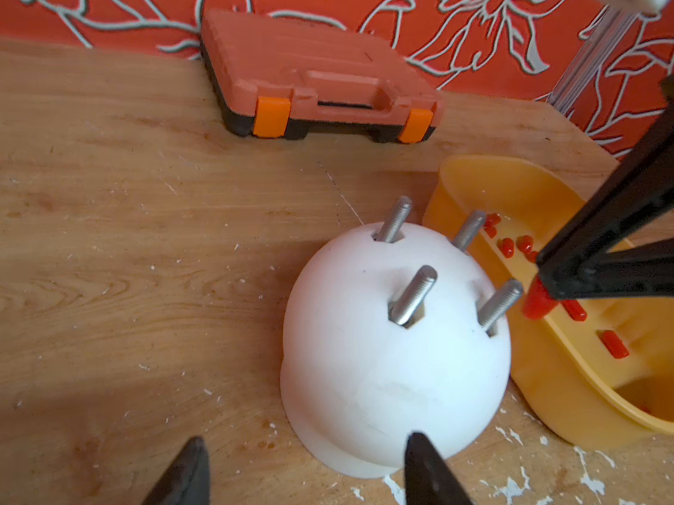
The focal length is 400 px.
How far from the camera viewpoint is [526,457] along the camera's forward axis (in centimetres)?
27.9

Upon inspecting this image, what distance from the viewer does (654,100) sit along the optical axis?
734 millimetres

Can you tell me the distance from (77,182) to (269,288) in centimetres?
17.2

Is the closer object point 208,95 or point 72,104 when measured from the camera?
point 72,104

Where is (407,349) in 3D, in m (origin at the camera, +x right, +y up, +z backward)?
(0.028, -0.036, -0.167)

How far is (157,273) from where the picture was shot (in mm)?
270

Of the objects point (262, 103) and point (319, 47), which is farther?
point (319, 47)

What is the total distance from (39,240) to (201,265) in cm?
10.8

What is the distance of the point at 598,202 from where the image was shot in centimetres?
16.6

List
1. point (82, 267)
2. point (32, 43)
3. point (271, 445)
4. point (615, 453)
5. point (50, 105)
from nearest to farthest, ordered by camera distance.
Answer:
point (271, 445), point (82, 267), point (615, 453), point (50, 105), point (32, 43)

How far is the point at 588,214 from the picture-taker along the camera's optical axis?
168 mm

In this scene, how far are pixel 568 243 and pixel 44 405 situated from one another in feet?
0.843

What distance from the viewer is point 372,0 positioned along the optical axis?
1.813ft

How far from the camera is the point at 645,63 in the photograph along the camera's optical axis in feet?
2.426

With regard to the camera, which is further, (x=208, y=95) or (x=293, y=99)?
(x=208, y=95)

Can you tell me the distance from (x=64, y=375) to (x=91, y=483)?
0.056 m

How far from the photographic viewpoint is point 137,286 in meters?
0.258

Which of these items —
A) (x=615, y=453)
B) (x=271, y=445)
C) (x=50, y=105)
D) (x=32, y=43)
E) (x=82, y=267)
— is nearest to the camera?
(x=271, y=445)

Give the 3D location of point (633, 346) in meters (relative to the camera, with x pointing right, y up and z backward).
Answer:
(0.253, -0.074, -0.374)

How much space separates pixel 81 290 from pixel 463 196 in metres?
0.344

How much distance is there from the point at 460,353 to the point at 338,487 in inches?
4.29

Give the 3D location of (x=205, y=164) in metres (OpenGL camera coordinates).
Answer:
(-0.123, 0.077, -0.358)

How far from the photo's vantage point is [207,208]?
325 mm
